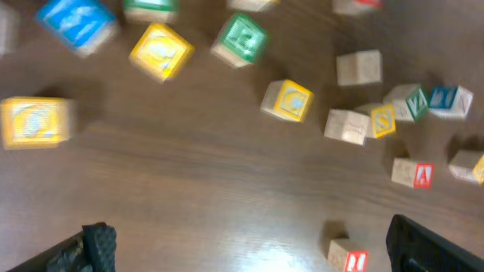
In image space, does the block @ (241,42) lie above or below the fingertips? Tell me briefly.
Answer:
In the frame, the block @ (241,42) is above the fingertips.
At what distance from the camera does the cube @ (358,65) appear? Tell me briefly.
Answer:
The cube @ (358,65) sits about 25.4 centimetres away.
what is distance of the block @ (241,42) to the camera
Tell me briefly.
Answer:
That's 21.2 centimetres.
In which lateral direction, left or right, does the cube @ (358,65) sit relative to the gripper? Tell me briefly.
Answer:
The cube @ (358,65)? right.
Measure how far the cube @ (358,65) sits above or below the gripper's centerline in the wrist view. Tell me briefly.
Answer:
Approximately 3.0 centimetres up.
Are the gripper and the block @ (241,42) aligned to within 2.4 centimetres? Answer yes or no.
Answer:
no
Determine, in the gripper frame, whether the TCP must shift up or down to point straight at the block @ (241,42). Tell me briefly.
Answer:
It's up.
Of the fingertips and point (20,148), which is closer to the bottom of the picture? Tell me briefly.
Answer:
The fingertips are nearer the bottom of the picture than point (20,148).
